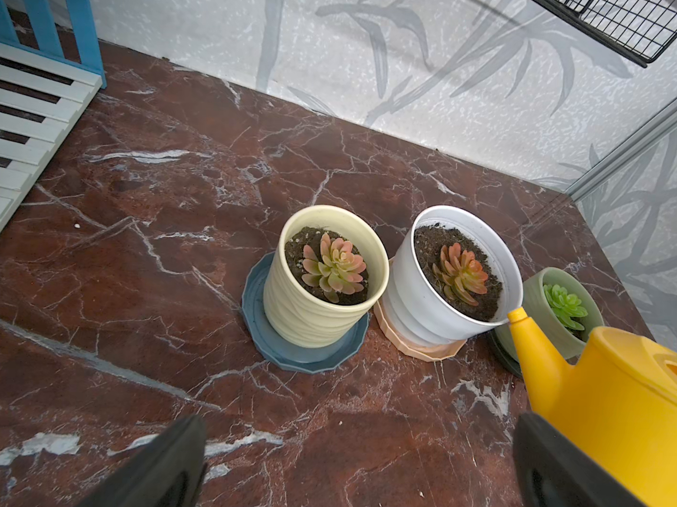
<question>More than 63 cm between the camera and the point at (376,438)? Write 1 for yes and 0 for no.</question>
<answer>0</answer>
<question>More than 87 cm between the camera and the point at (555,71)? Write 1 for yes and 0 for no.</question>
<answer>0</answer>
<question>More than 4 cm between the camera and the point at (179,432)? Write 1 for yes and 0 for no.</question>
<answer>1</answer>
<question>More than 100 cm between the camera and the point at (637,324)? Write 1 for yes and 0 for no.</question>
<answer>0</answer>
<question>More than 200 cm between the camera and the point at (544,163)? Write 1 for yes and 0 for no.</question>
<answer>0</answer>
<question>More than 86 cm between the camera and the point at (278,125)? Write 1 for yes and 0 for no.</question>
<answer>0</answer>
